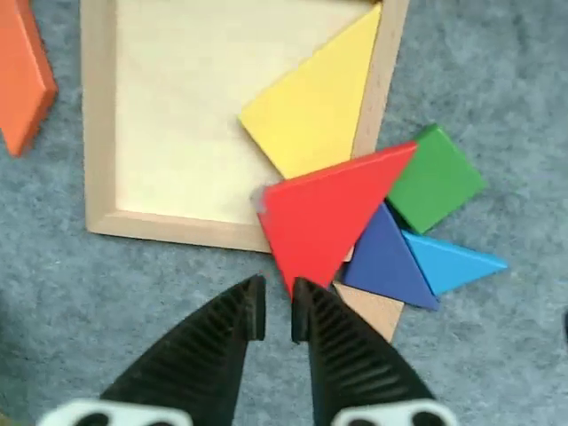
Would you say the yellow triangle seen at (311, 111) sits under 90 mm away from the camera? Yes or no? No.
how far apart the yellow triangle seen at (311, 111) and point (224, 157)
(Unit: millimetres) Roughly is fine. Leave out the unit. 43
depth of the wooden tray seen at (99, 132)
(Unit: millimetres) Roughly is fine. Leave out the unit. 169
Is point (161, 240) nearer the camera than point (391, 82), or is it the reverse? point (391, 82)
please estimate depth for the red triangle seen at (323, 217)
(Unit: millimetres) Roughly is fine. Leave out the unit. 165
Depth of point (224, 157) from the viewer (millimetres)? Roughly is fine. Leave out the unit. 173
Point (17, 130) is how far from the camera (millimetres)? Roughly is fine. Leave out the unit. 167
